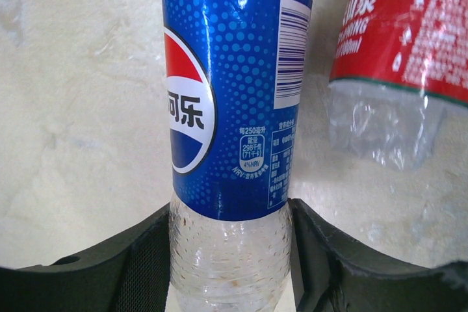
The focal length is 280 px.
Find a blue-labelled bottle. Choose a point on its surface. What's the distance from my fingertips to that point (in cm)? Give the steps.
Where the fingertips would meet: at (238, 203), depth ≈ 14.8 cm
Blue-labelled bottle: at (235, 40), depth ≈ 8.2 cm
Forward = object depth - fingertip depth = 8.2 - 14.8 = -6.6 cm
Right of the fingertips ≈ 0.3 cm
Down from the fingertips ≈ -5.9 cm
Straight-line distance = sqrt(forward^2 + right^2 + down^2) = sqrt((-6.6)^2 + 0.3^2 + (-5.9)^2) = 8.9 cm
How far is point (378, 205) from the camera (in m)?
0.165
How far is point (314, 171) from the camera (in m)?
0.165
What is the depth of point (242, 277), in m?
0.112
